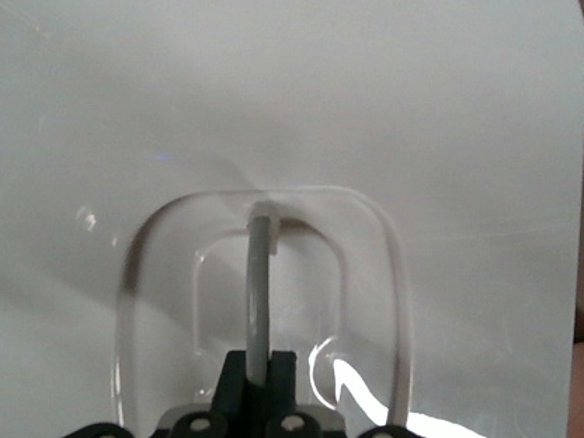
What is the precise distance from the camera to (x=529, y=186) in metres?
0.18

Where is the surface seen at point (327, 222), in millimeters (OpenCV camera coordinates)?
(12, 1, 177)

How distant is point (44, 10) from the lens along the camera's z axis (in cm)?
15.3

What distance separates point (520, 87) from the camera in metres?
0.17

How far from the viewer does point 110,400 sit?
0.18 m

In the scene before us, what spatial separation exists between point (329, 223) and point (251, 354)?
0.05 m

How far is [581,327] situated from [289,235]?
453mm

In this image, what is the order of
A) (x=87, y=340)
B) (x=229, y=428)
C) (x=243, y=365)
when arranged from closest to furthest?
(x=229, y=428), (x=243, y=365), (x=87, y=340)

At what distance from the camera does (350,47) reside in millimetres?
165

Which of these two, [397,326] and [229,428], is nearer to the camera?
[229,428]

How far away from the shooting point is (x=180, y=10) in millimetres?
158

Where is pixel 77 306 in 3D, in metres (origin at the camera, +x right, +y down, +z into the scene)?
(-0.067, 0.027, 0.171)

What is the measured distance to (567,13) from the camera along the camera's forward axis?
0.17m

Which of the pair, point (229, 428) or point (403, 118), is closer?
point (229, 428)

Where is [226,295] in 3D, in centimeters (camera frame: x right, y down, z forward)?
(-2.1, 2.4, 17.6)

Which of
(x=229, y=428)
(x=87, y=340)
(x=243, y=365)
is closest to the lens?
(x=229, y=428)

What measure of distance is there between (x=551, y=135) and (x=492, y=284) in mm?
53

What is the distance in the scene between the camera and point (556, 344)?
19.2 centimetres

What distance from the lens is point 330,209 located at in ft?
0.58

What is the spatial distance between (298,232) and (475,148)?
64 millimetres

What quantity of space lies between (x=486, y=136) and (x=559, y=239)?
0.04 metres

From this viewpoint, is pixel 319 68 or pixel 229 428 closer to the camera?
pixel 229 428

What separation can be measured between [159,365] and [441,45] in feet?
0.45
